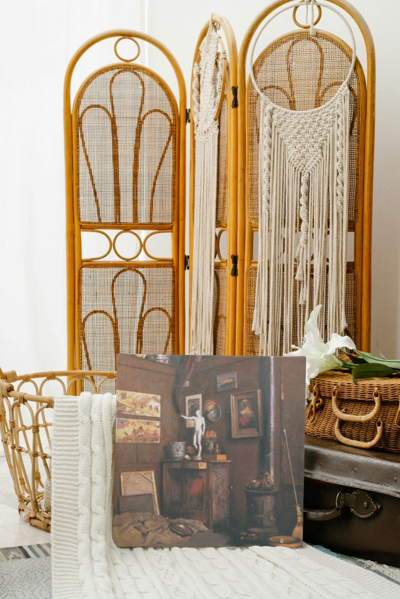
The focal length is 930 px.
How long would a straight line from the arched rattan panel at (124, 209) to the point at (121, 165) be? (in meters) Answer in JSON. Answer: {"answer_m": 0.16}
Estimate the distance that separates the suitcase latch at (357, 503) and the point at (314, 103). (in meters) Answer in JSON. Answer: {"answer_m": 1.30}
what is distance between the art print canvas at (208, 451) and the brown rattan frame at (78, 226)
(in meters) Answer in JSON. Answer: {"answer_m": 1.29}
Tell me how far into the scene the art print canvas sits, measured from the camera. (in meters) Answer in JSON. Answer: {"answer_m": 2.35}
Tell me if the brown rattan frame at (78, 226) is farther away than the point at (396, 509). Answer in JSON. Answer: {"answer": true}
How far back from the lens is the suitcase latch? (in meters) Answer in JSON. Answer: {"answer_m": 2.37}
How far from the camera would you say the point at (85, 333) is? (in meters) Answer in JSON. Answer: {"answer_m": 3.38}
